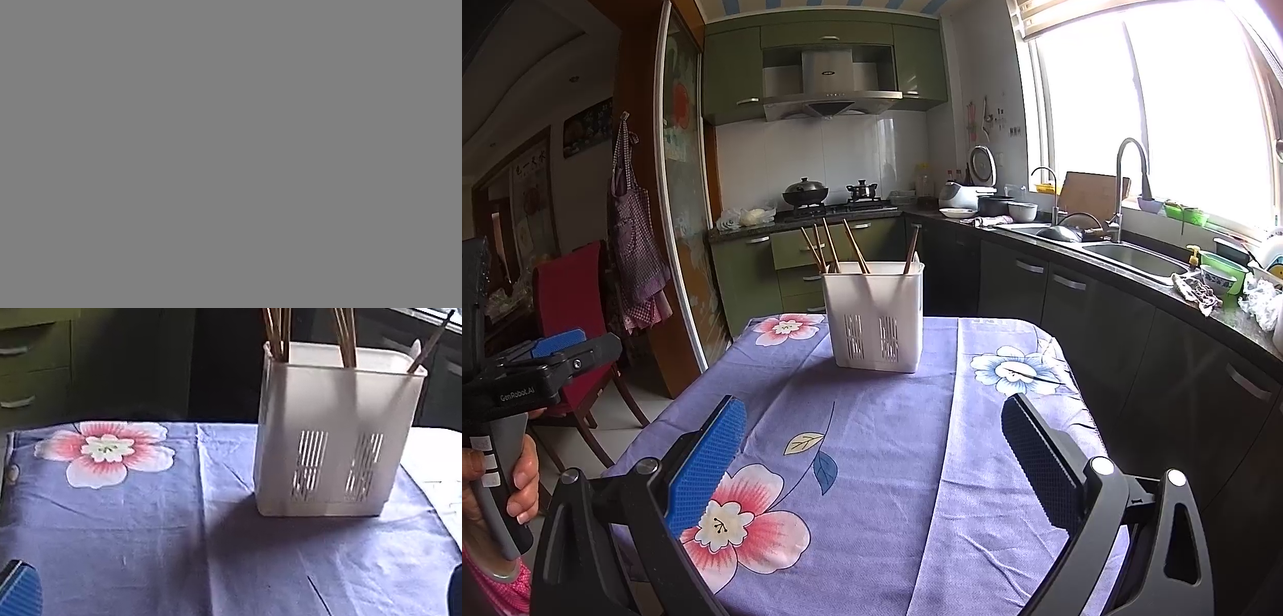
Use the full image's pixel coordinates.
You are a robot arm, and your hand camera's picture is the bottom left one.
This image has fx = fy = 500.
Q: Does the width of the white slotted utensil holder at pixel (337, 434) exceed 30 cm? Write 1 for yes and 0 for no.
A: 0
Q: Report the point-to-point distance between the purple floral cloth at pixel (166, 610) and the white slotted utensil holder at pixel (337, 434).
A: As the crow flies, the purple floral cloth at pixel (166, 610) to the white slotted utensil holder at pixel (337, 434) is 21.2 cm.
